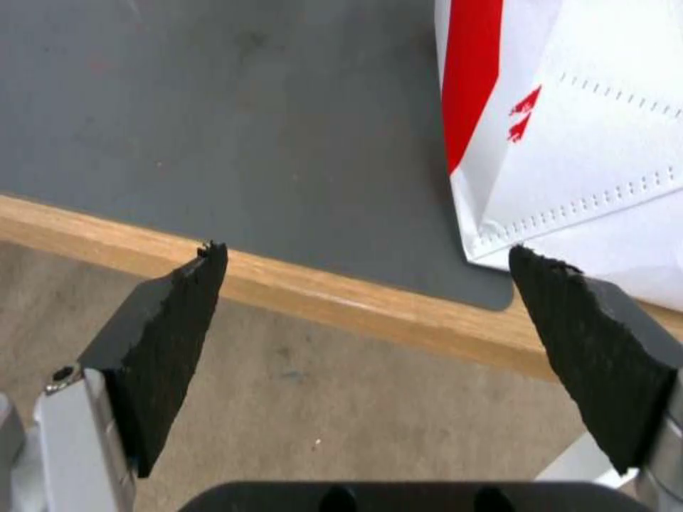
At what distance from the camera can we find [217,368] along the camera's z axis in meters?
0.941

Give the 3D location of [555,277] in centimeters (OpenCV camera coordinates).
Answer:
(6.5, 0.5, 10.6)

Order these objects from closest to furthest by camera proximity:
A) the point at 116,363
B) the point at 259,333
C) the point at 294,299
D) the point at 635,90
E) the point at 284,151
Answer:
the point at 116,363 < the point at 635,90 < the point at 294,299 < the point at 284,151 < the point at 259,333

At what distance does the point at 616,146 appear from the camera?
166 millimetres

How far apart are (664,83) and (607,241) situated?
0.066 meters

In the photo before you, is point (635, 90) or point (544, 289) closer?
point (544, 289)

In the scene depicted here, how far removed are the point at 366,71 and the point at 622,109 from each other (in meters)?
0.247

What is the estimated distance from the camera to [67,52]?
1.032 feet

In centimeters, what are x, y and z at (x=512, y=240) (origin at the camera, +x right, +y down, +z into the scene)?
(10.2, -0.6, 20.8)

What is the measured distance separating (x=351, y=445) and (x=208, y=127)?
0.766 m

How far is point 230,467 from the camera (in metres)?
0.838

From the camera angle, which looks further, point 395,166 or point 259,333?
point 259,333

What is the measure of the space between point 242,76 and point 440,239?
0.716ft

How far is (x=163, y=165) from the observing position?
0.261m

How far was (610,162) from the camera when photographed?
0.171 m

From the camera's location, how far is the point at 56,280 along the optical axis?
40.38 inches

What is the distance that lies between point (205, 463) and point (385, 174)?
78.8 cm

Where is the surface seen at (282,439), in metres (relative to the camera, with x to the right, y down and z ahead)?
(-0.152, 0.352, 0.879)

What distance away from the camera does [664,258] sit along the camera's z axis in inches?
7.51

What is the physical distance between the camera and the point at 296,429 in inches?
35.19

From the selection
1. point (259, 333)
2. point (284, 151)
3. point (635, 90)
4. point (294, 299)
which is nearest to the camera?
point (635, 90)

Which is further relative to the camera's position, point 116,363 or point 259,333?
point 259,333
